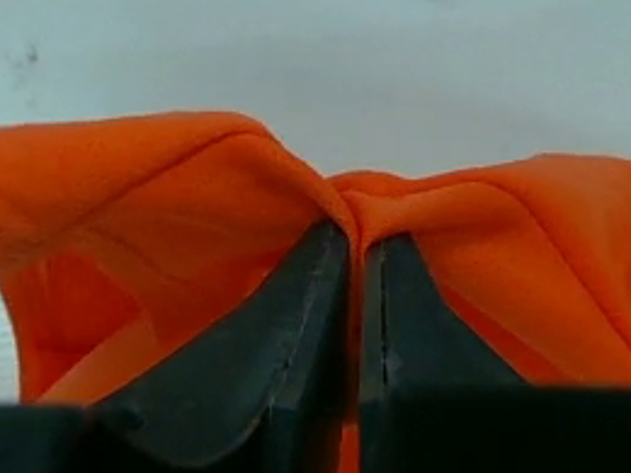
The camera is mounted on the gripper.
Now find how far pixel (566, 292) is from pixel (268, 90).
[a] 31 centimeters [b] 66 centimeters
a

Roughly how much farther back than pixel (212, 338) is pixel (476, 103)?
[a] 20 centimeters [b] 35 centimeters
b

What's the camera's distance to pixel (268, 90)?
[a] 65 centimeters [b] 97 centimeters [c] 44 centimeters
c

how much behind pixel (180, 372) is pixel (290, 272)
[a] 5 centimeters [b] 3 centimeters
b

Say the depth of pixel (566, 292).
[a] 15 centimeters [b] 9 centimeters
a

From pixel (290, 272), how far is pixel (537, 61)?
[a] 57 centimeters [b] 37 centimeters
b

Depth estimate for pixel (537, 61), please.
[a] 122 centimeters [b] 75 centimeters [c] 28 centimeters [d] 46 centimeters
d

